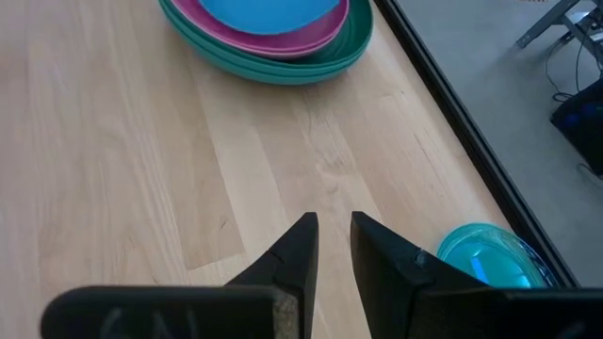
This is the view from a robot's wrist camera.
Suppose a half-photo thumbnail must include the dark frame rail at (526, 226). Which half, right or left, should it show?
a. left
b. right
b
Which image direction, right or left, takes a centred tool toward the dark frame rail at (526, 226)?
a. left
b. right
b
